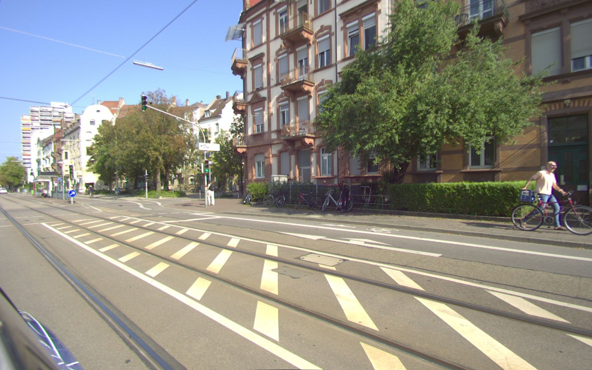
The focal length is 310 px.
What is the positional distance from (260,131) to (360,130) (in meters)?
14.4

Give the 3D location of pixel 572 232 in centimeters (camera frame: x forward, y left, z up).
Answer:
(762, -696, -116)

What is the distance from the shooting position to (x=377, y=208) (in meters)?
13.8

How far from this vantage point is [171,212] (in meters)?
18.7

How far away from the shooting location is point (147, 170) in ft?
136

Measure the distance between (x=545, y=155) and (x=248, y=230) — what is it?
12.7 metres

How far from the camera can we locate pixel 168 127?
131 ft

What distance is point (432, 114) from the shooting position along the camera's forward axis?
32.9 feet

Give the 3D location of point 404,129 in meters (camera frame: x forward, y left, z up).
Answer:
(11.06, -4.08, 1.90)

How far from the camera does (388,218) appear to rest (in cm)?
1180

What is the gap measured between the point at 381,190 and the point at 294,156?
903cm

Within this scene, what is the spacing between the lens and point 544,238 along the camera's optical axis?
7.40 metres

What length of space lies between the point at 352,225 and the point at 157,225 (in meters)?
7.40

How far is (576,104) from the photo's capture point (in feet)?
40.2

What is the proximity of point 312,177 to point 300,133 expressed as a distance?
348 cm

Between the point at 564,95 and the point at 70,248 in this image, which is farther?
the point at 564,95

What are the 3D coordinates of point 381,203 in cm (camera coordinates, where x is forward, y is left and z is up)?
(1311, -385, -79)

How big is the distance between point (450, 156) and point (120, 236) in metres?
14.8

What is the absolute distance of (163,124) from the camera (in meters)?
44.8

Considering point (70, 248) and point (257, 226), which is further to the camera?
point (257, 226)

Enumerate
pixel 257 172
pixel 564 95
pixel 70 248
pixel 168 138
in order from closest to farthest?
pixel 70 248 → pixel 564 95 → pixel 257 172 → pixel 168 138

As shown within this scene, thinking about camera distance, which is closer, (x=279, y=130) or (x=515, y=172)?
(x=515, y=172)

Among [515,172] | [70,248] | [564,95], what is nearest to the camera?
[70,248]
